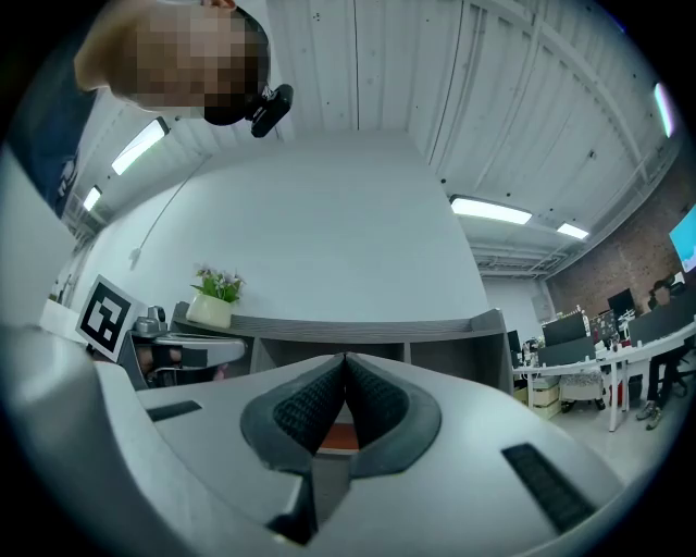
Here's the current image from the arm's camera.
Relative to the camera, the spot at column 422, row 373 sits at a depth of 7.6 centimetres.
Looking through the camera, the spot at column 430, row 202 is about 68.6 centimetres away.
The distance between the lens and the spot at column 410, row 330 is 42.6 centimetres.
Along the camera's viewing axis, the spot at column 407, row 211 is 65.6 centimetres out.
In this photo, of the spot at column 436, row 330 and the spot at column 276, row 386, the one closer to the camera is the spot at column 276, row 386.
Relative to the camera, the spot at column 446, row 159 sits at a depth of 136.3 centimetres.
